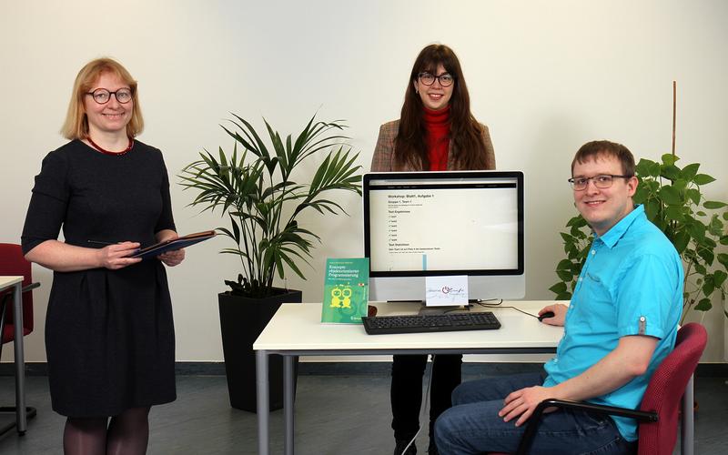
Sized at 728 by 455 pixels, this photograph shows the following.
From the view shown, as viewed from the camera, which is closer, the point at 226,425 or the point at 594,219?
the point at 594,219

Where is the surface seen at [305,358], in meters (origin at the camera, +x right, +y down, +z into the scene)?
(-0.35, 0.79, 4.45)

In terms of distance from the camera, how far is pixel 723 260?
378 centimetres

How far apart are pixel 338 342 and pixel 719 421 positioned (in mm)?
2393

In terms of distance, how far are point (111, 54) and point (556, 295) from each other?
2.99 m

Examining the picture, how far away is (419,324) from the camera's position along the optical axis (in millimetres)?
2332

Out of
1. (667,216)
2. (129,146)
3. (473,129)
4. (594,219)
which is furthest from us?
(667,216)

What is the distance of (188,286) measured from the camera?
4.48 metres

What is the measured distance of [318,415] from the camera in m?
3.77

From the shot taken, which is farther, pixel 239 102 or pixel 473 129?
pixel 239 102

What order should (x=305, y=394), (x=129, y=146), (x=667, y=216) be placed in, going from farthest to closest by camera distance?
(x=305, y=394)
(x=667, y=216)
(x=129, y=146)

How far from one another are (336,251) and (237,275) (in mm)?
612

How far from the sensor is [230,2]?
4316 millimetres

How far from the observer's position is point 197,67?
4348mm

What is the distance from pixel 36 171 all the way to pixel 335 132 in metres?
1.78

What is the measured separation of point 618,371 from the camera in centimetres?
178

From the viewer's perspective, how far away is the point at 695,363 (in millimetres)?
1812

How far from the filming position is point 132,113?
2.35m

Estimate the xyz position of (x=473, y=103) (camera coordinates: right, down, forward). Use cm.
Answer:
(64, -72, 431)

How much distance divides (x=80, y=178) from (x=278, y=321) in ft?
2.57

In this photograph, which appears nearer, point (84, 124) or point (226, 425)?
point (84, 124)

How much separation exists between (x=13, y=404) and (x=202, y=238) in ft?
8.00

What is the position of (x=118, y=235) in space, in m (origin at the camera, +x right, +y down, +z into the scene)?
(-0.74, 0.02, 2.23)
